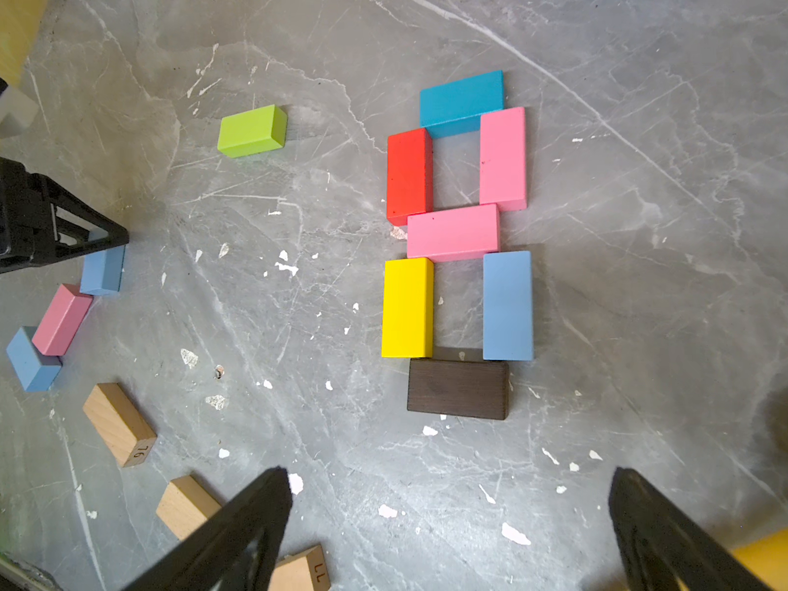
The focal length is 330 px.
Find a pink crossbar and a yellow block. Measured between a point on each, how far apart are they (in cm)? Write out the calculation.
Pink crossbar: pixel (453, 231), depth ≈ 21.3 cm
Yellow block: pixel (408, 307), depth ≈ 21.2 cm
Offset across the image ≈ 5.3 cm
Depth offset = 21.3 - 21.2 = 0.1 cm
Straight-line distance = sqrt(offset across the image^2 + depth offset^2) = sqrt(5.3^2 + 0.1^2) = 5.3 cm
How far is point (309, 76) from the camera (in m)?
0.295
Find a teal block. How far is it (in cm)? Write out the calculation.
Location: (460, 99)
Edges: (419, 117), (503, 96)
Size in the image = sqrt((503 - 419)^2 + (117 - 96)^2) = 87 px
Physical size ≈ 5.8 cm
Depth = focal length * physical size / size in the image = 330 * 5.8 / 87 = 22.0 cm
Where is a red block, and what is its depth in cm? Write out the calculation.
Location: (410, 174)
Edges: (410, 131), (410, 215)
Size in the image = 215 - 131 = 84 px
Physical size ≈ 5.8 cm
Depth = focal length * physical size / size in the image = 330 * 5.8 / 84 = 22.8 cm
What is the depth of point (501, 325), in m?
0.193
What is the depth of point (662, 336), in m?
0.182
